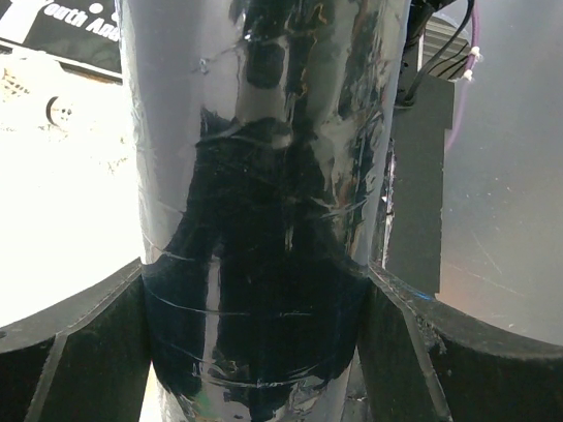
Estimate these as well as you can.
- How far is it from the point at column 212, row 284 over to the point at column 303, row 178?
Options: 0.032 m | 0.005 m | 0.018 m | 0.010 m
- 0.032 m
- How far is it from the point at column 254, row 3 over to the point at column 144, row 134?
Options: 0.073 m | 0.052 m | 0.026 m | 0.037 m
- 0.037 m
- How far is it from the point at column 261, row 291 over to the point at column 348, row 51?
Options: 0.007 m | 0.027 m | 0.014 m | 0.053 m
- 0.053 m
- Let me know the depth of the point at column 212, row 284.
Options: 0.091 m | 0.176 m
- 0.091 m
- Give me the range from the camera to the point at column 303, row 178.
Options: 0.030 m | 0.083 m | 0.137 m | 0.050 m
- 0.083 m
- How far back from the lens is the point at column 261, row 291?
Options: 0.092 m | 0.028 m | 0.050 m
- 0.092 m
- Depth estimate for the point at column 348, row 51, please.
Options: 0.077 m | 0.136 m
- 0.077 m
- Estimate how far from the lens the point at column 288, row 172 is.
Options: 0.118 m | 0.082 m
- 0.082 m
